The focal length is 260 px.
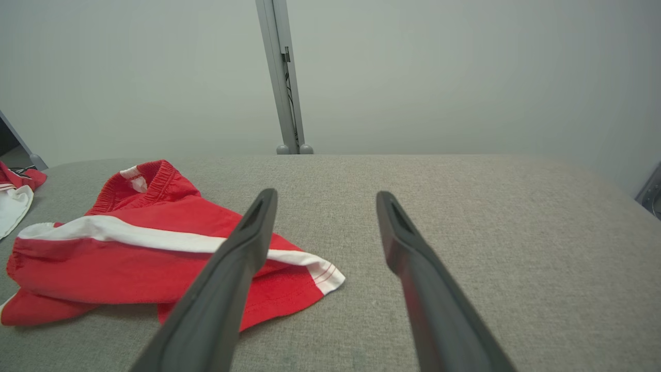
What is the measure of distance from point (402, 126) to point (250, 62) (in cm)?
41.6

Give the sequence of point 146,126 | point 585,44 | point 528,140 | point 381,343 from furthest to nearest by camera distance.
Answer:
1. point 146,126
2. point 528,140
3. point 585,44
4. point 381,343

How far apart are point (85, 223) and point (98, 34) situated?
69.8 centimetres

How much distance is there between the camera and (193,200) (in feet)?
0.829

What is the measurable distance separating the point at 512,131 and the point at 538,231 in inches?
18.96

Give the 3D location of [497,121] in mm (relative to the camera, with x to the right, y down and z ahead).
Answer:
(423, -153, 618)

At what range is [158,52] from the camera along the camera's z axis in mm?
626

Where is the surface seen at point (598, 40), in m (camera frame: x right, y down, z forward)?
(0.567, -0.297, 0.486)

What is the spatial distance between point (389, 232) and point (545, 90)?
2.345 feet

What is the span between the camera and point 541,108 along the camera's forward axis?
58.4 centimetres

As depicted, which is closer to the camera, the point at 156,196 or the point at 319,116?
the point at 156,196

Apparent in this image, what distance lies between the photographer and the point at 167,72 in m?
0.654

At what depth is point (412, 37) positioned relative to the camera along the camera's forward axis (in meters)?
0.541

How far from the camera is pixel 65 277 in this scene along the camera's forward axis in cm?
20.1

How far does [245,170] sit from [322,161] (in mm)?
125

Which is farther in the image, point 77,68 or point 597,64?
point 77,68

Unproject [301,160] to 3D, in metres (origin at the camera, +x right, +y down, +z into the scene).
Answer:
(-0.045, -0.037, 0.427)

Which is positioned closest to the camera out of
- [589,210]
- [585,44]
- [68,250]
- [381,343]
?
[381,343]

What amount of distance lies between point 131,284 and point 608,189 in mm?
546

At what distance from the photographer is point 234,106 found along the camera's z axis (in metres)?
0.689

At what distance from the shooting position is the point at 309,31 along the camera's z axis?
562 mm

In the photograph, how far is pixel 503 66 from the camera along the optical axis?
546 mm
